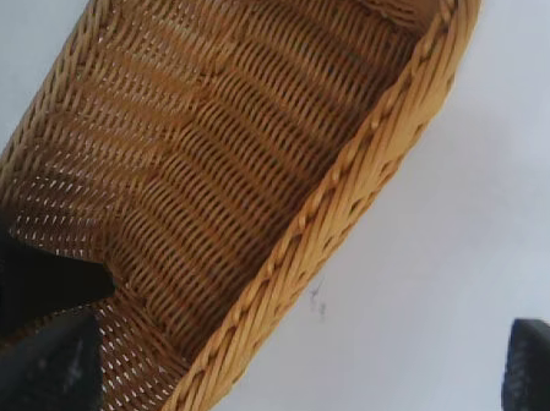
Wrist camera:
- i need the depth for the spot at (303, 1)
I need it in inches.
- 13.4 in
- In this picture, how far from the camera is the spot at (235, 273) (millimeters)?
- 348 mm
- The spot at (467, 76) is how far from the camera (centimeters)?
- 29.4 cm
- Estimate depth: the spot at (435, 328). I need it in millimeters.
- 286 mm
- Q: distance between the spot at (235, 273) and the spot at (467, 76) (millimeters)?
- 159 mm
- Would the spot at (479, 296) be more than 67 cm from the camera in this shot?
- no
